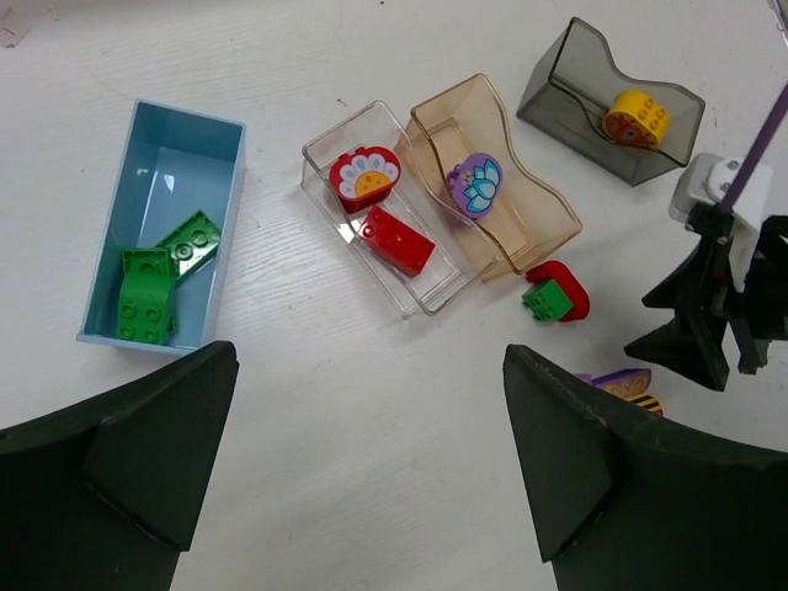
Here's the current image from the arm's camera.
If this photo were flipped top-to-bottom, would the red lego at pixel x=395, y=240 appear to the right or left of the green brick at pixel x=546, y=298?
left
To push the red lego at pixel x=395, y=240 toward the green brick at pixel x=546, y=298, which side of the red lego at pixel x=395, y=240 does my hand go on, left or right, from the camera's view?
left
